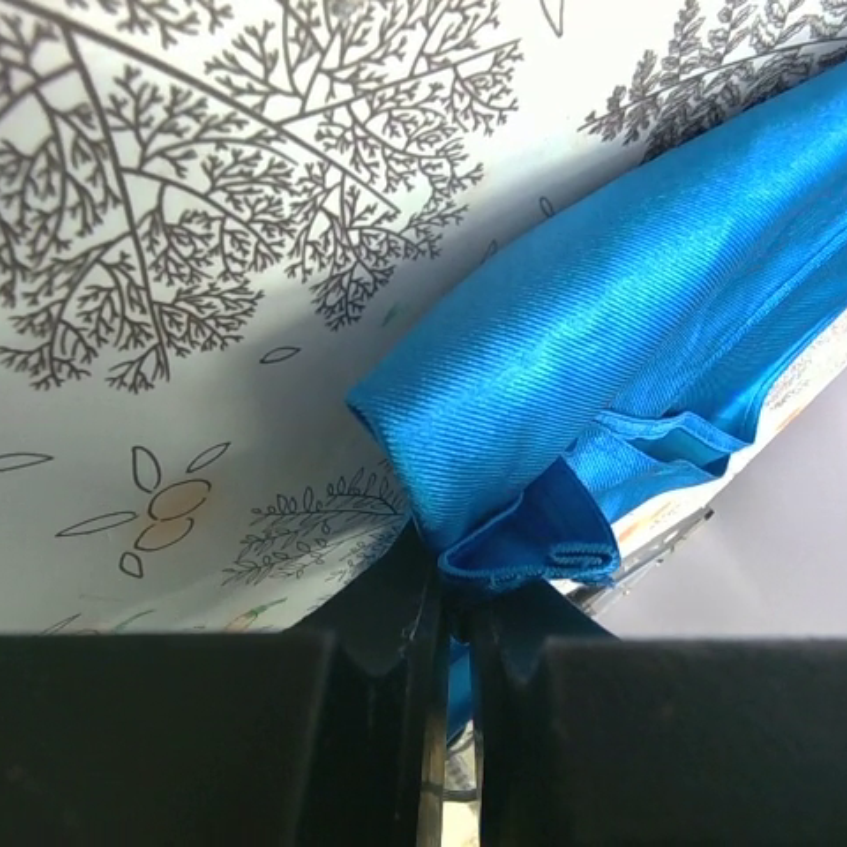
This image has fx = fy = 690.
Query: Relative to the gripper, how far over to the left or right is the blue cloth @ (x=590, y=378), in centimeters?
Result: right by 1.9
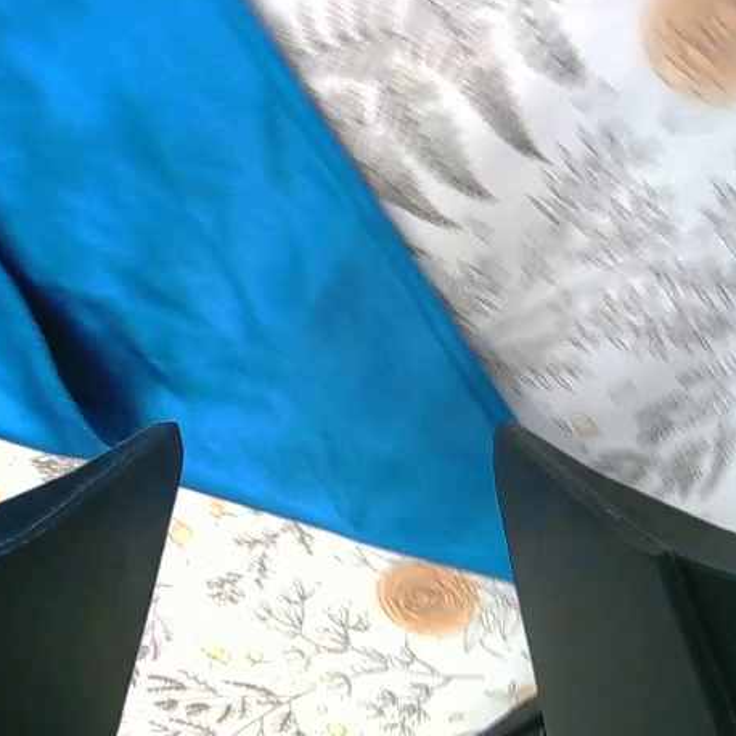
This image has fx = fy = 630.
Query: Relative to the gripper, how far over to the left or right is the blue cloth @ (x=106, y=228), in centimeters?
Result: left by 7.8
